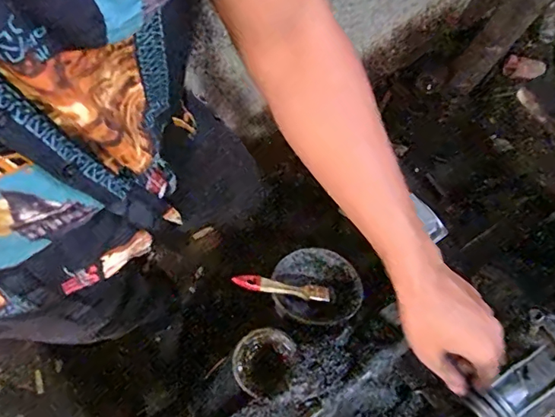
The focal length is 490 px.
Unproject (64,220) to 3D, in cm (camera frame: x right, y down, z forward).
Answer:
(-16.9, 0.9, 38.6)

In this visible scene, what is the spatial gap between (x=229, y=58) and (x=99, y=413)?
0.755m

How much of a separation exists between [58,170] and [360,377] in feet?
1.358

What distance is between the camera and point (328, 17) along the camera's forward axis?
1.154 feet

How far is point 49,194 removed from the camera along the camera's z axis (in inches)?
13.87

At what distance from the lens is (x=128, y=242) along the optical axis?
506mm

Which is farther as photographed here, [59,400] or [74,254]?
[59,400]

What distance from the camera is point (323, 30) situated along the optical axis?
13.96 inches

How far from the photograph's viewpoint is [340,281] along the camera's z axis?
2.323ft

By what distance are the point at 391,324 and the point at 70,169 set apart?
1.468ft

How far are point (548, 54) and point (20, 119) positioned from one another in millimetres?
1599

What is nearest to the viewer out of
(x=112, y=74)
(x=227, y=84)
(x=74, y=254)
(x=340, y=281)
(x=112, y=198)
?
(x=112, y=74)

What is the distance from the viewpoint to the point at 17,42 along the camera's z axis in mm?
232

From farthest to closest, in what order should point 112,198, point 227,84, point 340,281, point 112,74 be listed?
point 227,84, point 340,281, point 112,198, point 112,74

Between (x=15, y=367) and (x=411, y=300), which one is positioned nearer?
(x=411, y=300)

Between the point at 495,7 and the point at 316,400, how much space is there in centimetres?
131.1

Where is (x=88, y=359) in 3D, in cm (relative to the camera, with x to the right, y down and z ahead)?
(-25.7, 20.5, 66.3)

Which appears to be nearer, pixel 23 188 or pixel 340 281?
pixel 23 188

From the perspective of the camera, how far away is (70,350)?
2.166 ft

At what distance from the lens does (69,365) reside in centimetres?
64.8

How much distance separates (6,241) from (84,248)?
0.102 m

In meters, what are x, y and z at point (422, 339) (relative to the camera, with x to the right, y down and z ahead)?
(0.127, 0.115, 0.428)

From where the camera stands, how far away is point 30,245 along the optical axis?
38.7 cm
